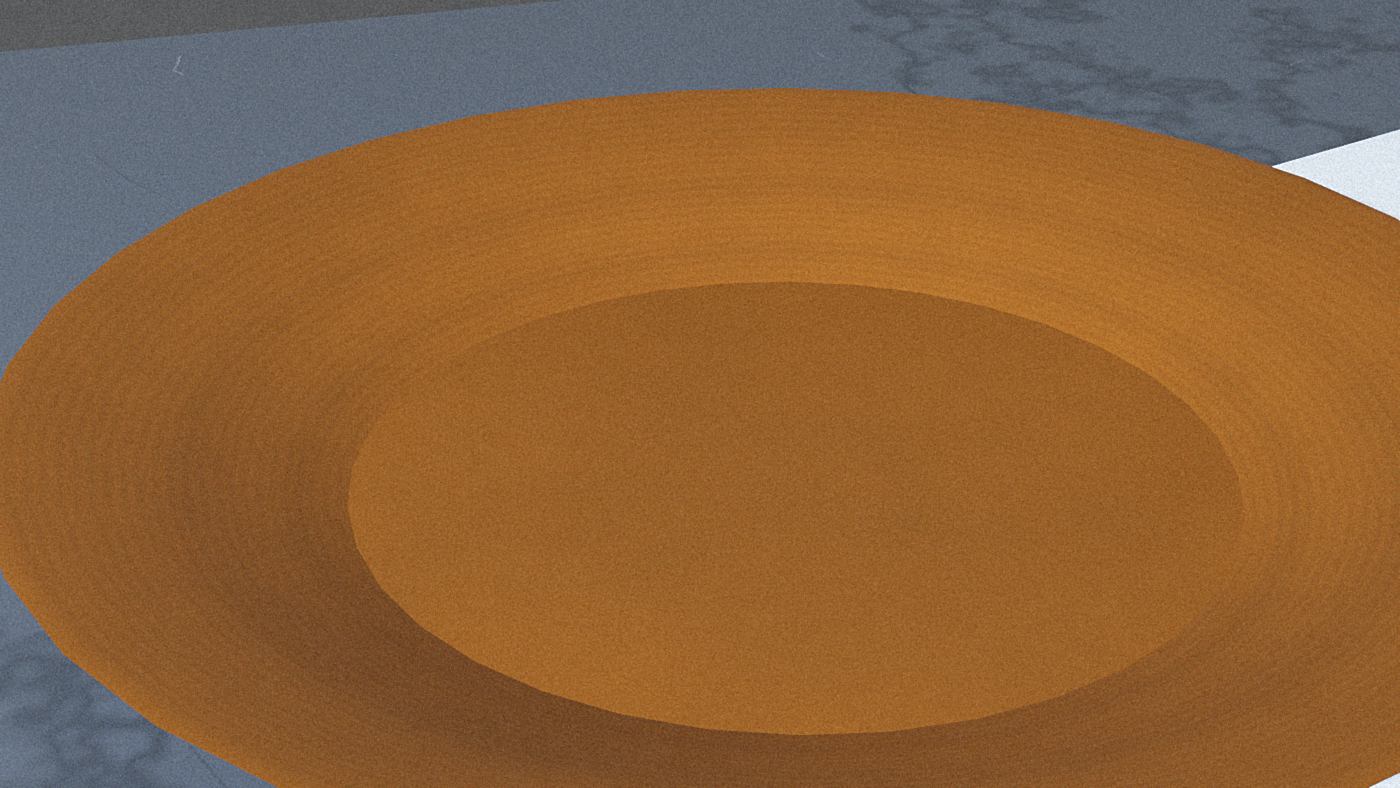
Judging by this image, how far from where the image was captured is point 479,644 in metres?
0.29

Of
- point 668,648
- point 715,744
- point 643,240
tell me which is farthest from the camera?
point 643,240

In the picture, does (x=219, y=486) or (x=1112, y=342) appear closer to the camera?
(x=219, y=486)

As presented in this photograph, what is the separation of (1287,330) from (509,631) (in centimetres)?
12.5

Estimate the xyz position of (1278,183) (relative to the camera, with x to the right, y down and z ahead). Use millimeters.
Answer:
(88, -32, 372)

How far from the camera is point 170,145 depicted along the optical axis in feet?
1.43

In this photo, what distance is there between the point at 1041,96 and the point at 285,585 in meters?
0.22

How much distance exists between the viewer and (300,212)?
36.8cm

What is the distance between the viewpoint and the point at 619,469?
32.4cm

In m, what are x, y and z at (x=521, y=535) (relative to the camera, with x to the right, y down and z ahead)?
(-0.023, 0.018, 0.309)

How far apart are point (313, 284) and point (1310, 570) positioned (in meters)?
0.15

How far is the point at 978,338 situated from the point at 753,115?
0.215ft

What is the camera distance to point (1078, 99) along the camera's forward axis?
45.6 cm

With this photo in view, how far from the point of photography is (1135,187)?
37.9cm

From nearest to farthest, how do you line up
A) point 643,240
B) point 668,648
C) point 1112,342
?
point 668,648 → point 1112,342 → point 643,240

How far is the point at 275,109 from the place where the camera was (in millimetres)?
451

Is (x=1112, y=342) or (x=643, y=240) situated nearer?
(x=1112, y=342)

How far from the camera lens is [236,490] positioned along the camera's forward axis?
308mm

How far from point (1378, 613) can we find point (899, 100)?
0.15m

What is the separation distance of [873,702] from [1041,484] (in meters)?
0.06

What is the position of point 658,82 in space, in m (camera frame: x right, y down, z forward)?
(-0.008, -0.059, 0.464)

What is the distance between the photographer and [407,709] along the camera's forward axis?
0.26 m

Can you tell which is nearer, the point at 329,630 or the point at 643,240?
the point at 329,630
